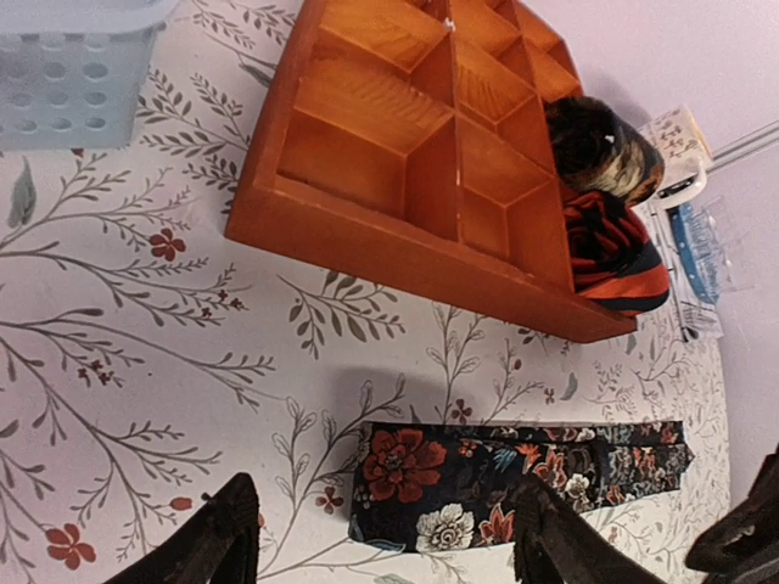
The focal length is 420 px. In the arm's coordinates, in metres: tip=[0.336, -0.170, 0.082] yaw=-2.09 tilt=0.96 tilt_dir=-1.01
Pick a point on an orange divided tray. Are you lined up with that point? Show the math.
Orange divided tray: at (398, 169)
Spot straight below the gripper: (280, 469)
Offset right in the picture: about 0.055 m
Offset up in the picture: about 0.162 m
Picture right, in the arm's axes = (cos(yaw), sin(yaw)) = (cos(-2.09), sin(-2.09)) = (-0.496, -0.868)
Picture up, in the arm's axes = (-sin(yaw), cos(yaw)) = (0.868, -0.496)
Move = offset right * picture right + offset up * picture up = 0.055 * (-0.496, -0.868) + 0.162 * (0.868, -0.496) = (0.113, -0.128) m
Target = tip + move = (0.336, -0.170) + (0.113, -0.128) = (0.449, -0.298) m
Distance to move = sqrt(0.113^2 + (-0.128)^2) = 0.171 m
Lined up (within 0.02 m)? 0.171 >= 0.02, so no
